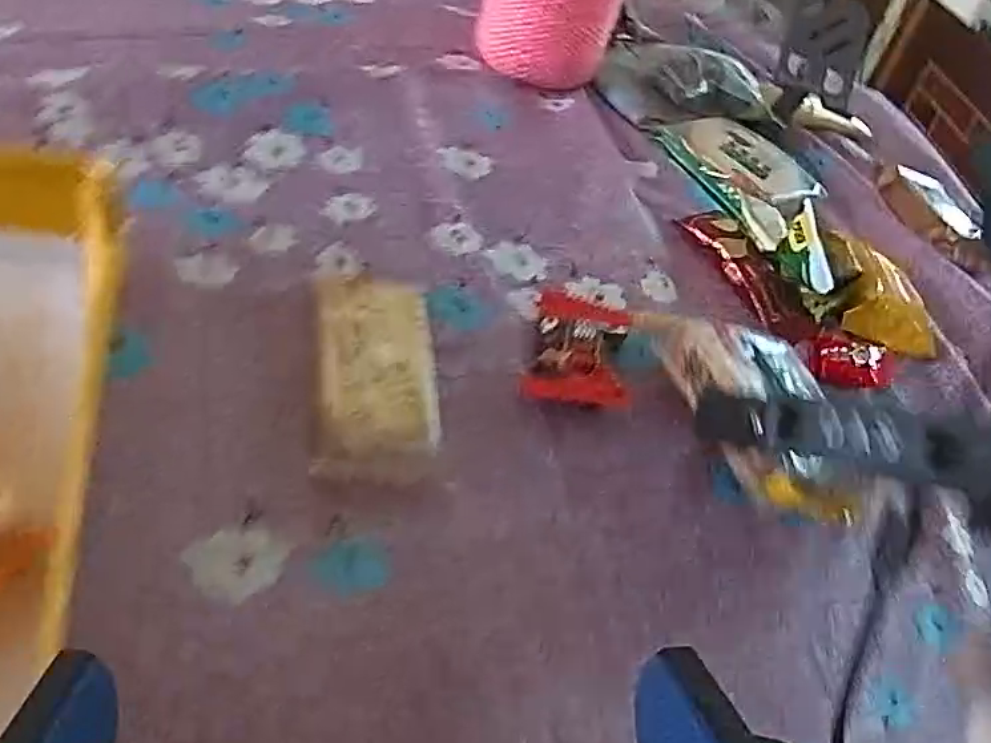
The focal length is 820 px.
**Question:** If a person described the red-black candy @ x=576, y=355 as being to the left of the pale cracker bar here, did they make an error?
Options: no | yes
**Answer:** yes

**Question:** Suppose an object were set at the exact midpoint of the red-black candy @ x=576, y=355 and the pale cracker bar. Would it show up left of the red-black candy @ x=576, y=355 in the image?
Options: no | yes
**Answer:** yes

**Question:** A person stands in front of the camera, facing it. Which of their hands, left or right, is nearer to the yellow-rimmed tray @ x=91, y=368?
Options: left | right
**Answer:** right

